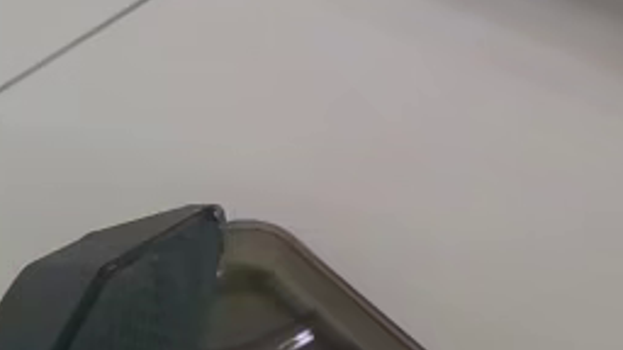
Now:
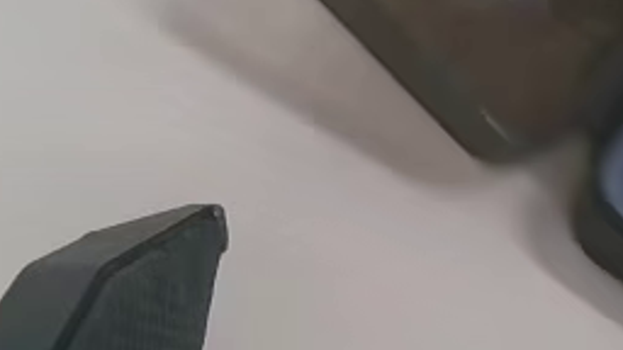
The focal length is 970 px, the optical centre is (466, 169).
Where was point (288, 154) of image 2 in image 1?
out of view
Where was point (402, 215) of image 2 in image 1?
out of view
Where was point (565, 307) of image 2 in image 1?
out of view
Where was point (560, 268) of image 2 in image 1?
out of view
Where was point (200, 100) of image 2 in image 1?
out of view
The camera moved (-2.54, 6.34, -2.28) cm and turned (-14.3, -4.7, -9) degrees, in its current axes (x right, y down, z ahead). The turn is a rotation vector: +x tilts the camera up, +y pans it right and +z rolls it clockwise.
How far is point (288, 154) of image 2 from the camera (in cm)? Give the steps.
Same point in image 1: out of view, so can't triangulate
Estimated depth ≈ 20.3 cm
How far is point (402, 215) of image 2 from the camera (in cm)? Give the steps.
Same point in image 1: out of view, so can't triangulate
Estimated depth ≈ 20.3 cm
